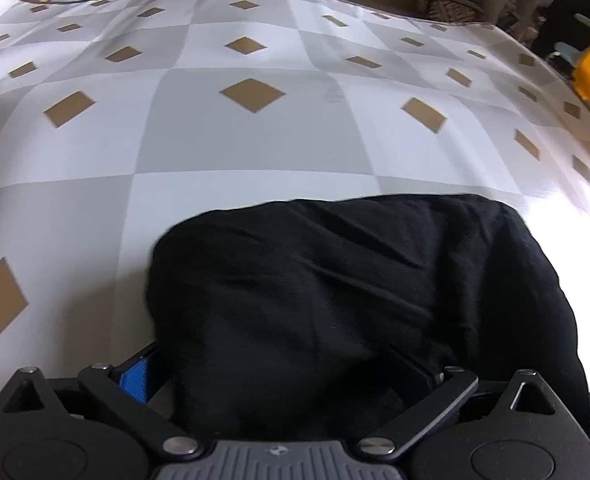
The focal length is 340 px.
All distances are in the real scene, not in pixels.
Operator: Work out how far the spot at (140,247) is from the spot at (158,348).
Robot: Roughly 8.0 cm in a straight line.
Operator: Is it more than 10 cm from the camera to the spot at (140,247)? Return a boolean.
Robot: True
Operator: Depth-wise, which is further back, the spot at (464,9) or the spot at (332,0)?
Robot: Farther: the spot at (464,9)
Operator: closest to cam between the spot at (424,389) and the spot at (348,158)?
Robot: Closer: the spot at (424,389)
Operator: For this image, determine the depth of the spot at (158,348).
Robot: It's about 11.5 cm away.
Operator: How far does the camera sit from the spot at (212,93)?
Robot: I'd say 26.4 cm.
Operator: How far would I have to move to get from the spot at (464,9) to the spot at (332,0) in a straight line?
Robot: Somewhere around 127.8 cm.
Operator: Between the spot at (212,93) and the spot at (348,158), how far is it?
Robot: Looks like 13.0 cm.
